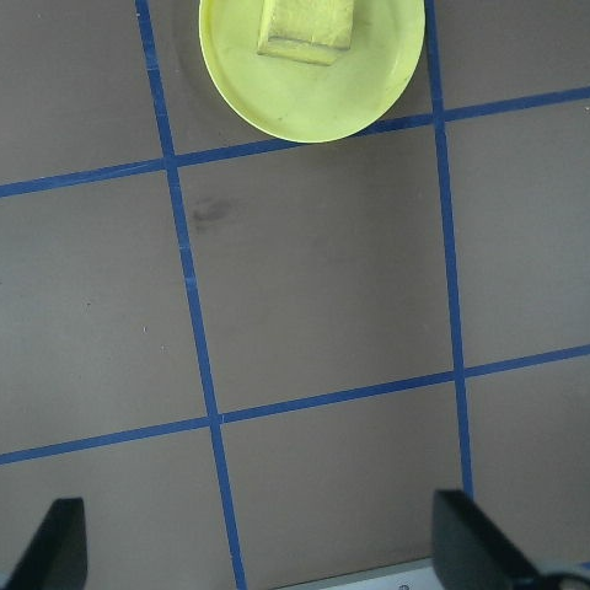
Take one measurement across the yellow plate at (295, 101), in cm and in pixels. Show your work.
Physical size ≈ 16.9 cm
Edges: (209, 71), (412, 71)
Size in the image = 412 - 209 = 203 px
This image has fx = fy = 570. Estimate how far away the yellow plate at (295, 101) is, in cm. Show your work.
Distance from the camera = focal length * physical size / size in the image = 570 * 16.9 / 203 = 47.5 cm
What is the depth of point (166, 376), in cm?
52.4
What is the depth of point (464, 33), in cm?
48.5
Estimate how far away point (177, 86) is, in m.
0.477
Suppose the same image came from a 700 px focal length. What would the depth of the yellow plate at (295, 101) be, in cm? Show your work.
Distance from the camera = focal length * physical size / size in the image = 700 * 16.9 / 203 = 58.3 cm
